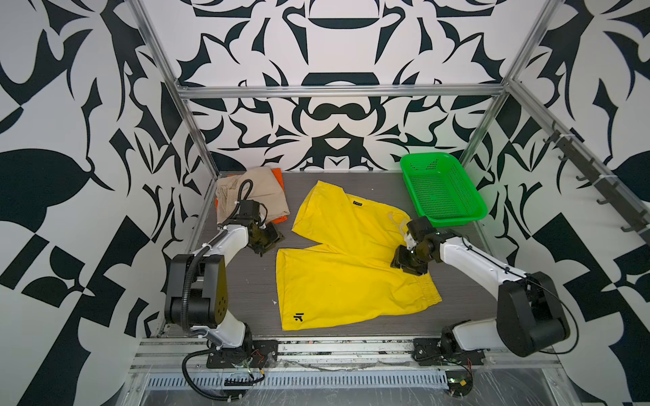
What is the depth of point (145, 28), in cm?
78.5
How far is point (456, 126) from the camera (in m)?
1.106
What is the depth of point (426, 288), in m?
0.858
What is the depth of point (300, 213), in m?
1.088
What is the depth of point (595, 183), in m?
0.615
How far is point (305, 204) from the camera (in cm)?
109.9
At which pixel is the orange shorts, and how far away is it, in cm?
(231, 176), 115.6 cm
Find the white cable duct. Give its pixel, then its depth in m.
(403, 378), 0.718 m
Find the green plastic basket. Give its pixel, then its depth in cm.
(442, 193), 116.1 cm
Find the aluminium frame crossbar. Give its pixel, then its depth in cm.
(349, 91), 95.6 cm
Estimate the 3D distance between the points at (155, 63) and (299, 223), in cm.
74.7
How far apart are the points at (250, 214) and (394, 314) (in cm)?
54.5
